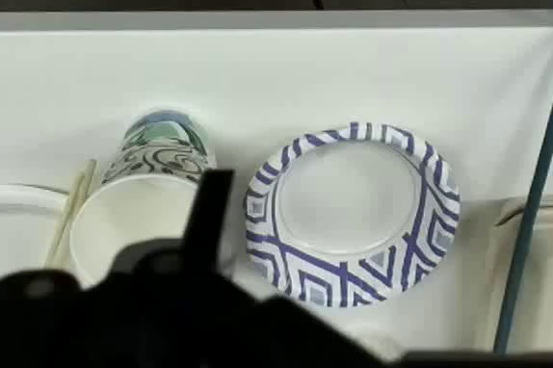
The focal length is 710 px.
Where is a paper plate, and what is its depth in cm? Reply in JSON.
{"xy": [351, 196], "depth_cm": 51.2}
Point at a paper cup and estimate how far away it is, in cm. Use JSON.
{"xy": [137, 207], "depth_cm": 38.7}
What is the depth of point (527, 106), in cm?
49.1
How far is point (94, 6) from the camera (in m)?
0.526
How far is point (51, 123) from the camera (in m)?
0.470
